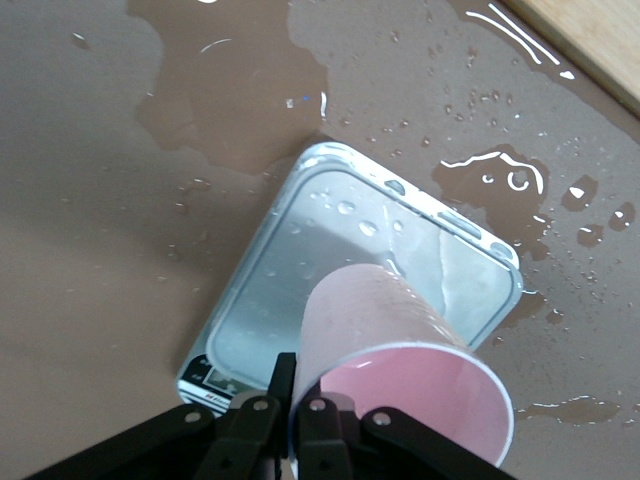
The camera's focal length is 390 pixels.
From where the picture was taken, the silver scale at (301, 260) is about 0.205 metres away.
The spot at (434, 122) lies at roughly 0.217 metres from the camera.
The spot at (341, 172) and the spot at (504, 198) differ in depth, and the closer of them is the spot at (341, 172).
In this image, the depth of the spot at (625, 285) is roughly 0.260 metres.
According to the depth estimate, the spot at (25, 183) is 0.226 metres from the camera.
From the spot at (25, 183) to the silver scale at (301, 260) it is 0.171 metres.
